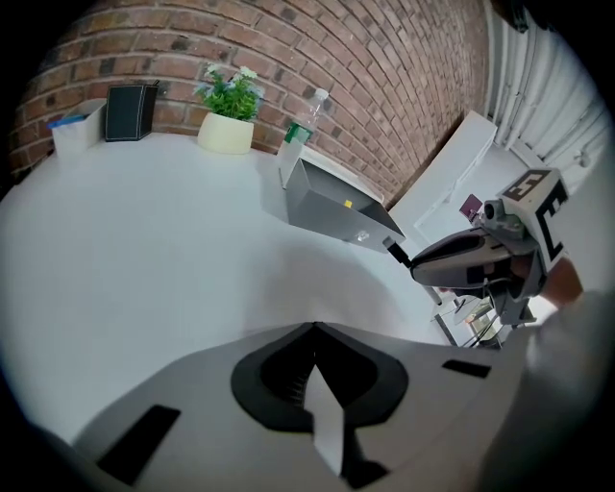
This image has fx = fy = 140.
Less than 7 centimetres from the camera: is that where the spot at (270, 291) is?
no

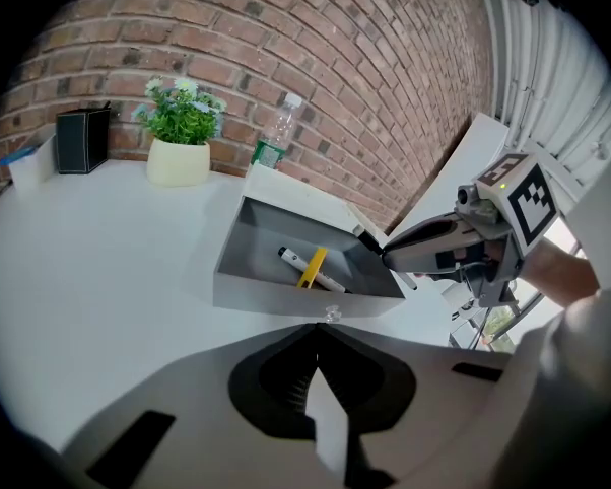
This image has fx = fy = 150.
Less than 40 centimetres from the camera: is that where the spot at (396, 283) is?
yes

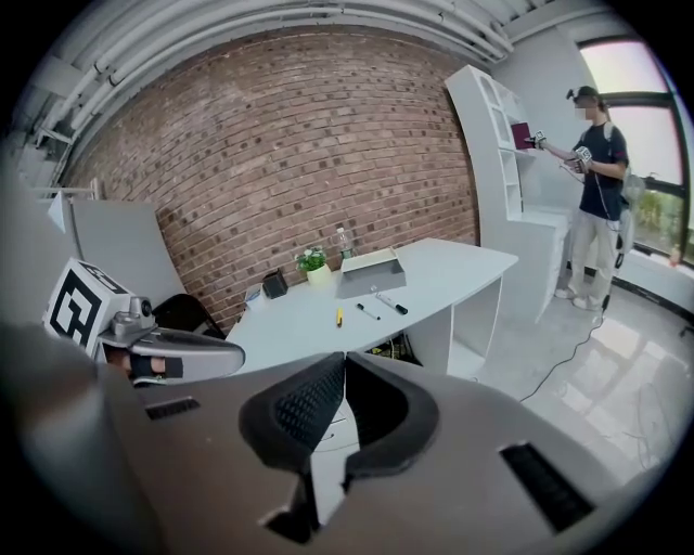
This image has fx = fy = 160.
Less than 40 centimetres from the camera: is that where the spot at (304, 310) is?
no

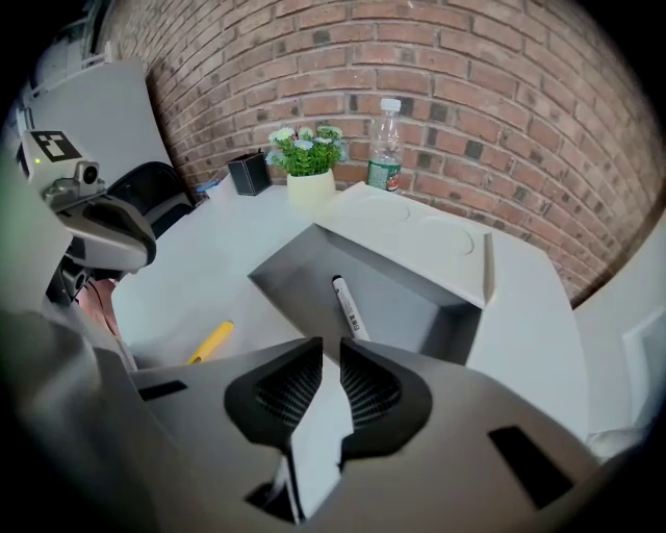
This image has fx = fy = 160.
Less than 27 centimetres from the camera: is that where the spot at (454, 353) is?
yes

